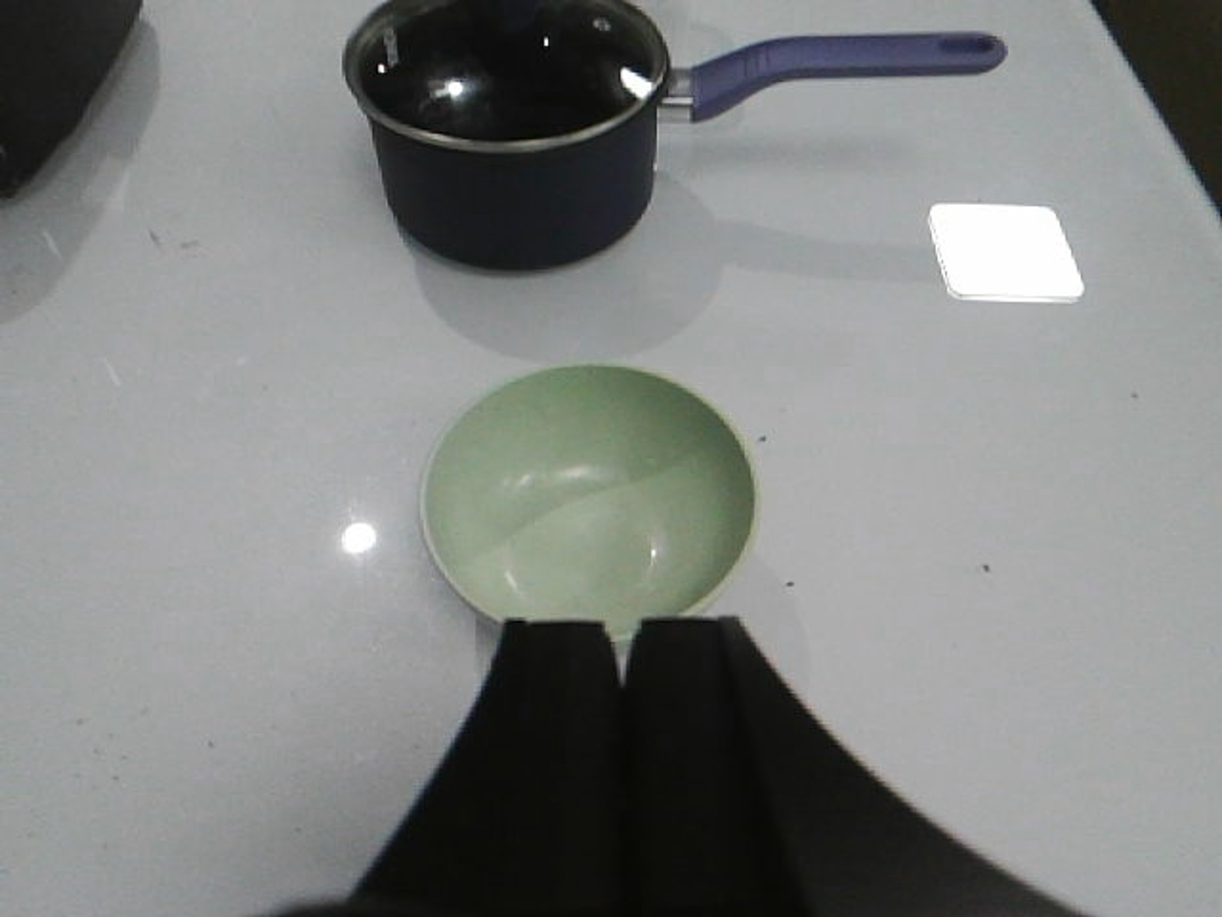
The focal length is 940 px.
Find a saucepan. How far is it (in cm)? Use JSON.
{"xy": [516, 132], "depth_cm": 46.7}
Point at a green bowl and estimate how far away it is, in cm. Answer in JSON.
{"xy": [587, 495], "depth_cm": 44.4}
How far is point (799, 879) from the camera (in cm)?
7.1
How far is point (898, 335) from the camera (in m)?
0.510
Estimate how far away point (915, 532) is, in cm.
43.3
